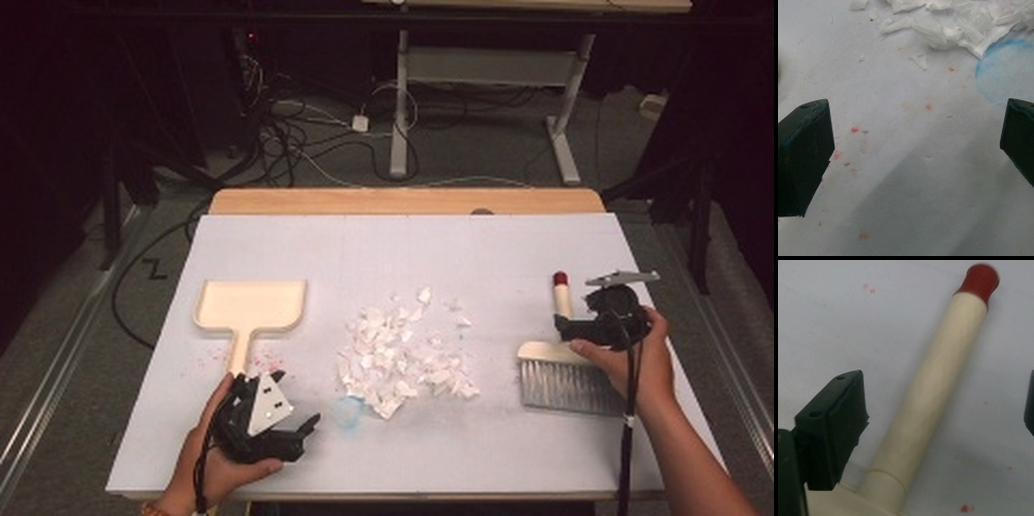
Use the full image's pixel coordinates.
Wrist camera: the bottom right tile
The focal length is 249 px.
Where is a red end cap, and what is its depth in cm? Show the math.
Pixel: (978, 277)
Edge pixels: (966, 276), (994, 289)
Span in the image = √((994 - 966)² + (289 - 276)²) = 31 px
Actual span ≈ 2.0 cm
Distance = focal length × actual span / span in the image = 249 × 2.0 / 31 = 16.1 cm
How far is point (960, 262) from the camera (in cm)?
18.0
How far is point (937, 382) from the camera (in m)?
0.135
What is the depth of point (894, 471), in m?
0.110
